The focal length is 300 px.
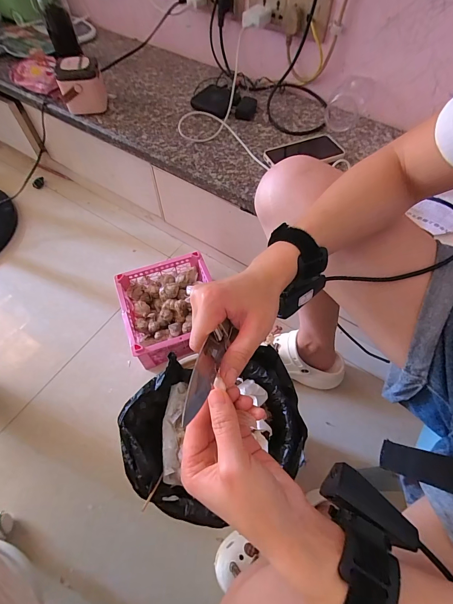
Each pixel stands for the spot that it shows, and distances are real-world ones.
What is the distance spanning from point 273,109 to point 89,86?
436 mm

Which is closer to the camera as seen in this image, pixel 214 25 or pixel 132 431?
pixel 132 431

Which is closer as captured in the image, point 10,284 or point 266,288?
point 266,288

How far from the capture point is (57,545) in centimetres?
56.2

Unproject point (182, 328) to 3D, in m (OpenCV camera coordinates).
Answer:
(-0.100, 0.059, 0.684)

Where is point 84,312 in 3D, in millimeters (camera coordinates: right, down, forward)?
(-380, 27, 810)

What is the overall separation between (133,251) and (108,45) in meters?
0.662

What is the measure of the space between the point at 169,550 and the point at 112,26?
4.847ft

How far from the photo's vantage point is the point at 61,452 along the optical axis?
0.637 meters

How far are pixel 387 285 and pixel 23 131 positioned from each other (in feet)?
3.660

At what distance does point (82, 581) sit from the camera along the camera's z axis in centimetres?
53.6

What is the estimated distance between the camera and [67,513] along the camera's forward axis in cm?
58.1

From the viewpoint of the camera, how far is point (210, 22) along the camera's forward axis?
31.85 inches

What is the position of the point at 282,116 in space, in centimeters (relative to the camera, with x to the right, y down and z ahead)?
(13.8, -46.2, 75.1)

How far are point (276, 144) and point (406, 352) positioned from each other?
53.3 centimetres

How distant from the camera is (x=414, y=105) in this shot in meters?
0.674

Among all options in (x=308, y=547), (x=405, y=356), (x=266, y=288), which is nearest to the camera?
(x=308, y=547)

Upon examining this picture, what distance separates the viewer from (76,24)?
101.1 centimetres

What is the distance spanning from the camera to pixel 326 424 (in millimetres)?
677

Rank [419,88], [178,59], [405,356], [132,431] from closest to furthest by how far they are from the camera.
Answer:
[405,356] → [132,431] → [419,88] → [178,59]

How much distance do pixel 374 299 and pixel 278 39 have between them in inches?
29.44

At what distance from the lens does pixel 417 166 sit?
0.293m

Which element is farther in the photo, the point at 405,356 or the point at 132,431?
the point at 132,431
